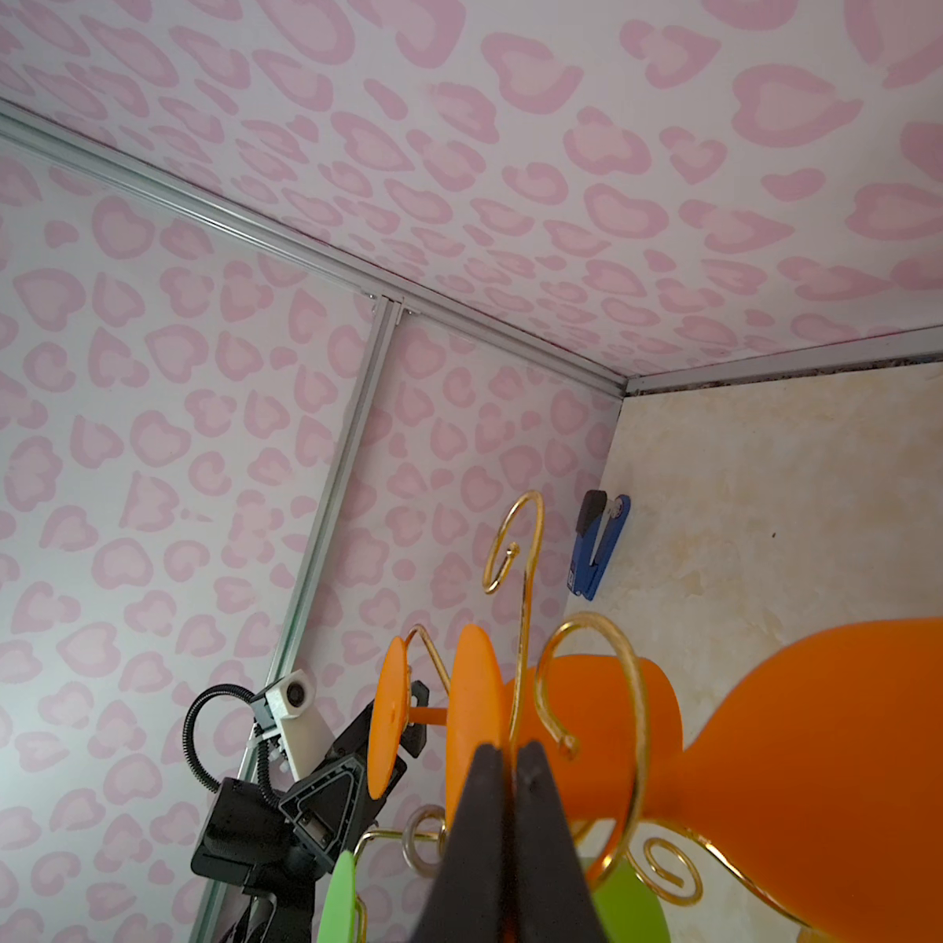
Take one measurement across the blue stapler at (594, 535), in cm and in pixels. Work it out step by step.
Real size ~ 13.2 cm
Opposite edges: (572, 591), (608, 502)
Size in the image = sqrt((608 - 572)**2 + (591 - 502)**2) = 96 px
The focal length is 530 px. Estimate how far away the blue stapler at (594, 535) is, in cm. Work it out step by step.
Depth = focal length * real size / size in the image = 530 * 13.2 / 96 = 72.9 cm
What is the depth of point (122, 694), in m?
0.735
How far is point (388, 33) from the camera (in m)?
0.344
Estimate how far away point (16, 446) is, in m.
0.677
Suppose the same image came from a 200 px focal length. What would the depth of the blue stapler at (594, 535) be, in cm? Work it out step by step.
Depth = focal length * real size / size in the image = 200 * 13.2 / 96 = 27.5 cm
